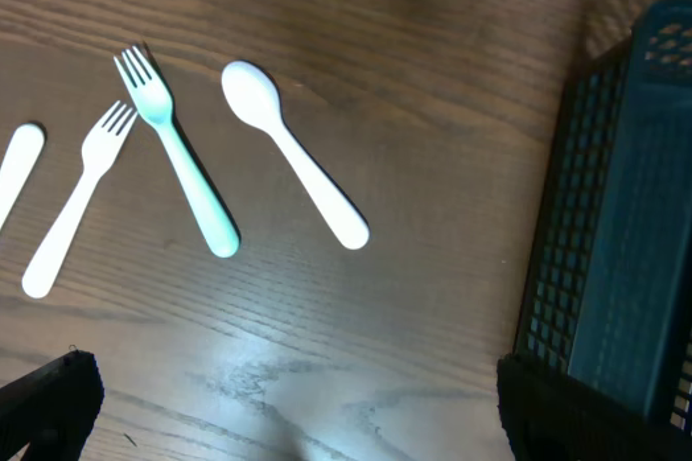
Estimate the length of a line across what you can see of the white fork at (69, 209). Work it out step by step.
Real span ≈ 16.0 cm
Endpoints: (28, 293), (122, 104)
Apparent span = sqrt((122 - 28)^2 + (293 - 104)^2) = 211 px
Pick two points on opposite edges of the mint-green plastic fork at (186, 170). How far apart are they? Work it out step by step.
Real span ≈ 16.6 cm
Endpoints: (129, 49), (227, 257)
Apparent span = sqrt((227 - 129)^2 + (257 - 49)^2) = 230 px
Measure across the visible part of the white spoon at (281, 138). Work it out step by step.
Real span ≈ 15.8 cm
Endpoints: (231, 64), (354, 248)
Apparent span = sqrt((354 - 231)^2 + (248 - 64)^2) = 221 px
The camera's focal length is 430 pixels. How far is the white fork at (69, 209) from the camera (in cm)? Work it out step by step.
Distance from the camera = focal length * real span / apparent span = 430 * 16.0 / 211 = 32.6 cm
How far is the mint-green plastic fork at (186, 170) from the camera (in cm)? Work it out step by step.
Distance from the camera = focal length * real span / apparent span = 430 * 16.6 / 230 = 31.0 cm
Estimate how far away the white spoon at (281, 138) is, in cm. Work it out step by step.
Distance from the camera = focal length * real span / apparent span = 430 * 15.8 / 221 = 30.7 cm
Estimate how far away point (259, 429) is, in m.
0.325
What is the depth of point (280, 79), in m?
0.307
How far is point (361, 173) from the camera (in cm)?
30.9
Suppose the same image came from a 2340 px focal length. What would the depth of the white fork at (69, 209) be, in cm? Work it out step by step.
Distance from the camera = focal length * real span / apparent span = 2340 * 16.0 / 211 = 177.4 cm
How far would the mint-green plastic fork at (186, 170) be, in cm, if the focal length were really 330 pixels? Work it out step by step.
Distance from the camera = focal length * real span / apparent span = 330 * 16.6 / 230 = 23.8 cm
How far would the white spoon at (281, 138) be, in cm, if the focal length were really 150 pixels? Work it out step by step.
Distance from the camera = focal length * real span / apparent span = 150 * 15.8 / 221 = 10.7 cm
